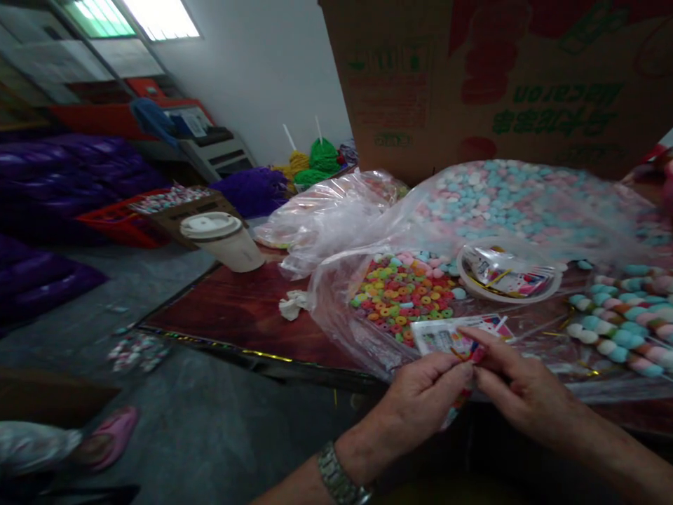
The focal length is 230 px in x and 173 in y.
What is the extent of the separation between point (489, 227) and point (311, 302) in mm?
409

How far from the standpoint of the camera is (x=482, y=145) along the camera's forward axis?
1.599 ft

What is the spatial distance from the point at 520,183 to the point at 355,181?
411mm

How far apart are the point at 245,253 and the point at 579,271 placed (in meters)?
0.666

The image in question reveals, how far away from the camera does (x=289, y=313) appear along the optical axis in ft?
1.326

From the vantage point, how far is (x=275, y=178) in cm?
220.0

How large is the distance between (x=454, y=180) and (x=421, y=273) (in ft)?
1.014

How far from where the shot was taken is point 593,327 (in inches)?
9.16

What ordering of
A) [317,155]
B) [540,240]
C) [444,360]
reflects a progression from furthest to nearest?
1. [317,155]
2. [540,240]
3. [444,360]

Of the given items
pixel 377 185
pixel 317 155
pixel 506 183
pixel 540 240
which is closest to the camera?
pixel 540 240

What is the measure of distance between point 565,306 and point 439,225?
300mm

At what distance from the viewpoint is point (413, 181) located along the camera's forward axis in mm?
654

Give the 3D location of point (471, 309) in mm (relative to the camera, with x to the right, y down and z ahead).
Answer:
(224, 129, 334)

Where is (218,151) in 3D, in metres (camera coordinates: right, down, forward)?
(-0.960, -1.163, 2.282)

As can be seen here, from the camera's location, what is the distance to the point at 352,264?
41.3 centimetres

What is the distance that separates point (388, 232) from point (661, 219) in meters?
0.554

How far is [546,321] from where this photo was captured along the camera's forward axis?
0.284m

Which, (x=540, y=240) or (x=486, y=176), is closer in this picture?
(x=540, y=240)

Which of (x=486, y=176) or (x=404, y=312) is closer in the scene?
(x=404, y=312)

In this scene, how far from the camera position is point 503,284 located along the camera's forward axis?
0.323m

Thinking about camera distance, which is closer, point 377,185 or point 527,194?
point 527,194

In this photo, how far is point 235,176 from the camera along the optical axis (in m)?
2.313

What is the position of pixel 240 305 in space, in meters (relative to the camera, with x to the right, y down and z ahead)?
(-0.161, 0.127, 0.462)
